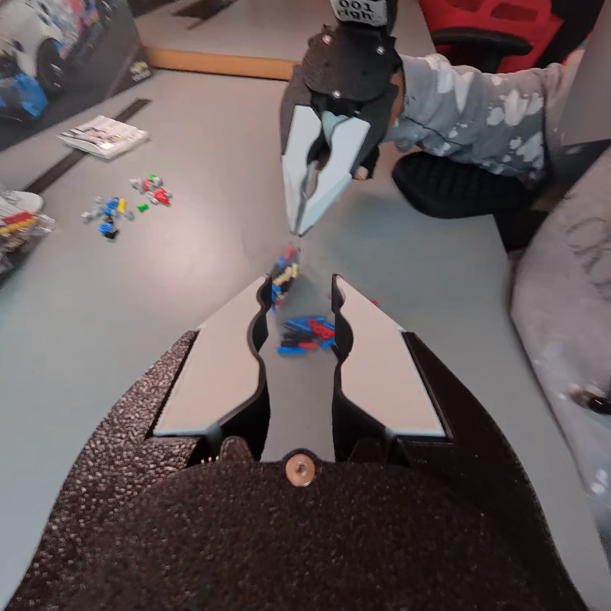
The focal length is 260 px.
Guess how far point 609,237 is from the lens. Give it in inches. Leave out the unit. 8
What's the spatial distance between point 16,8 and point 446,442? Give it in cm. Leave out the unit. 67
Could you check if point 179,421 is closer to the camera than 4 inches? Yes
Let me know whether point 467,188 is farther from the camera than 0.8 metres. No
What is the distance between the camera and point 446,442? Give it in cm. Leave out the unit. 6
